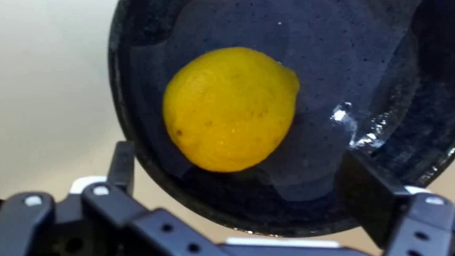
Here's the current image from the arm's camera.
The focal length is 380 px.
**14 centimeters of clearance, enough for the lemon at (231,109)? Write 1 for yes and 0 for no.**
1

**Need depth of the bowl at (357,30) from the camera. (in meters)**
0.229 meters

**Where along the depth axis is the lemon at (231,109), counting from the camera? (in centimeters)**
18.4 centimeters

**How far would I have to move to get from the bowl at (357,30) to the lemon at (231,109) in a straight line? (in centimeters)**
10.6 centimeters

